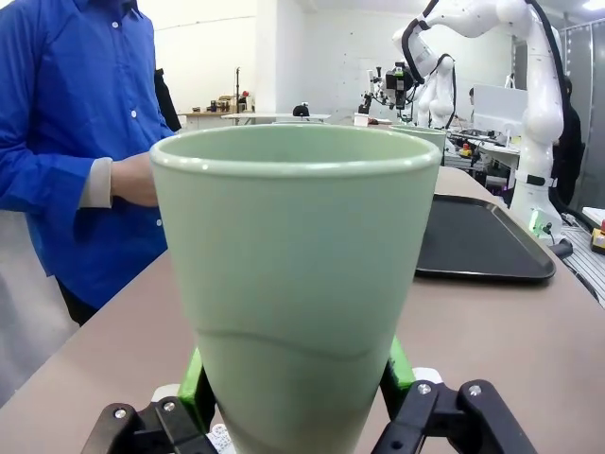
Input: pixel (250, 436) or the cup at (294, 266) nearer to camera
Output: The cup at (294, 266)
Input: Is it pixel (258, 52) or pixel (303, 294) that's farther from the camera?
Output: Pixel (258, 52)
Input: Would you say pixel (209, 210) lies more than 39 millimetres from where the camera is?
Output: Yes
